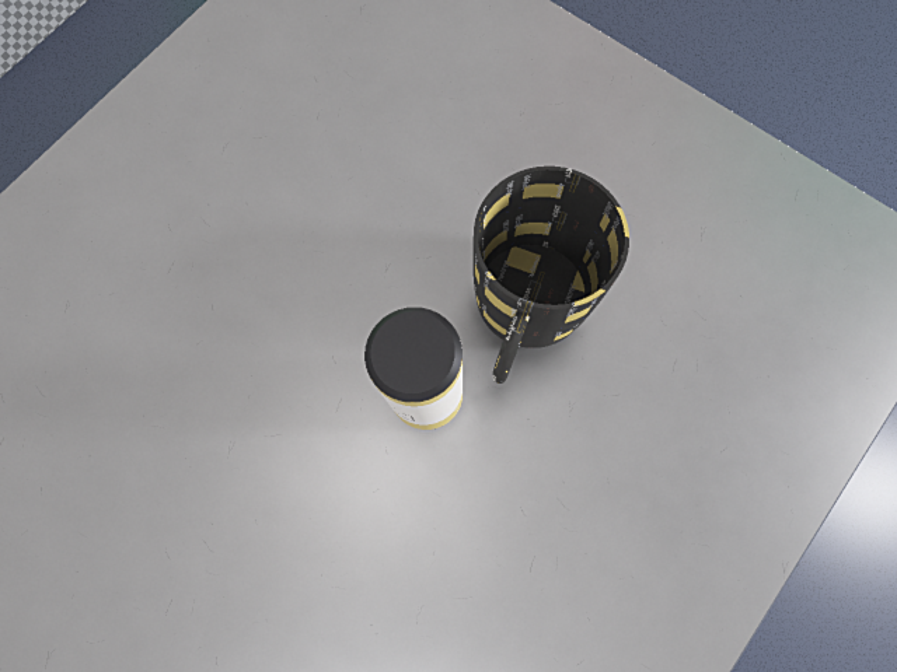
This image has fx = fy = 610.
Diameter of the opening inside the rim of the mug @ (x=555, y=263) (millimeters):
88
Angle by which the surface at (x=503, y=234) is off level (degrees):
87
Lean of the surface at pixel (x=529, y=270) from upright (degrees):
90
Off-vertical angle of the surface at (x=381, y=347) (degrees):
90
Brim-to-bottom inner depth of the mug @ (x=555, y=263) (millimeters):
105
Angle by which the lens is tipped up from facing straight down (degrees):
15
